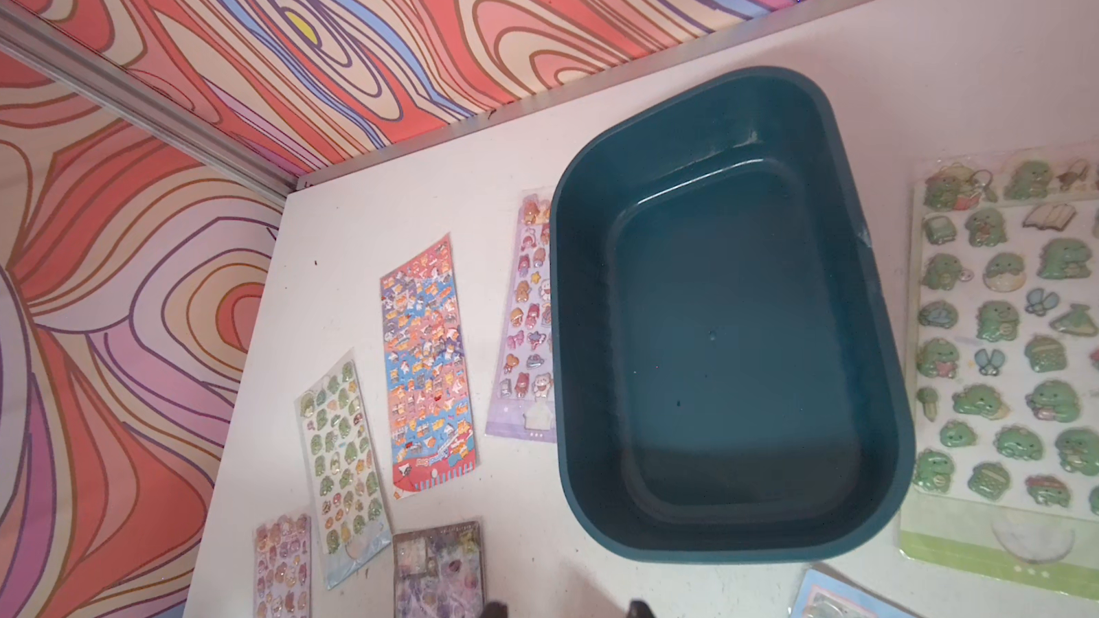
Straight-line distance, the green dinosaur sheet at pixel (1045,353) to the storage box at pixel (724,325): 15.1 centimetres.
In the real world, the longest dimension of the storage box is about 26.0 centimetres.
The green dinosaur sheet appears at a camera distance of 22.2 centimetres.
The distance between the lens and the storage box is 30.3 centimetres.
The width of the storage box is 17.4 centimetres.
